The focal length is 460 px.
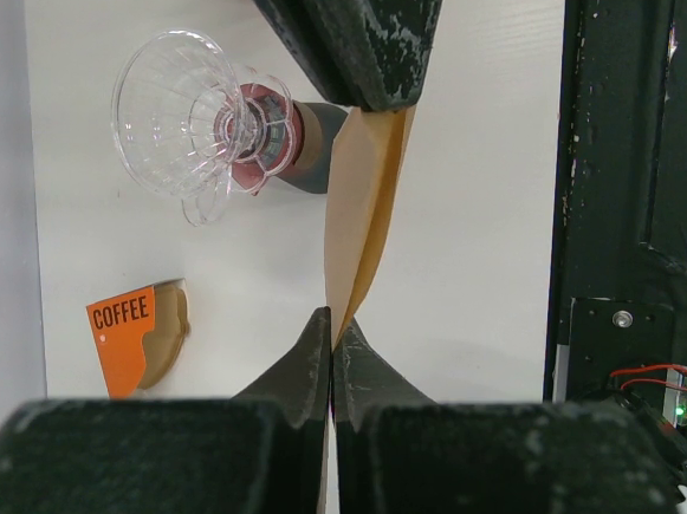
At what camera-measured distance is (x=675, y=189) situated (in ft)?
1.165

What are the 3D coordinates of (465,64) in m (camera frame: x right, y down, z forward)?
(0.109, -0.173, 0.414)

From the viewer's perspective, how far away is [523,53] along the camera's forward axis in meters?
0.394

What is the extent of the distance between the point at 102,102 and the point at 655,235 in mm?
643

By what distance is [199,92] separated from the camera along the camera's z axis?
0.336 metres

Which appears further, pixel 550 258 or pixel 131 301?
pixel 131 301

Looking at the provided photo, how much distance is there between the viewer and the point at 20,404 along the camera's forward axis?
697 mm

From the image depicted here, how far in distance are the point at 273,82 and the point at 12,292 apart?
57.2 centimetres

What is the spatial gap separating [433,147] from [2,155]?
614 mm

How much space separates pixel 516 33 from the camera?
1.296 ft

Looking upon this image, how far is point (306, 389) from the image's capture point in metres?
0.082

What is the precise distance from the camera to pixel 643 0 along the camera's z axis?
0.354 meters

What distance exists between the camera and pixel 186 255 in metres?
0.566

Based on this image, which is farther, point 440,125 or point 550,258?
point 440,125

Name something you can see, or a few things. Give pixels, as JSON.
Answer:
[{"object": "brown paper coffee filter", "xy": [364, 208]}, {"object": "clear glass dripper", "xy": [186, 115]}]

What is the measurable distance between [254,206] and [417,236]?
189 mm

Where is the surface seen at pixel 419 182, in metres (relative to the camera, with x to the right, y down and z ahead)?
(0.072, -0.071, 0.440)

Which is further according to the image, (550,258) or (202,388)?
(202,388)
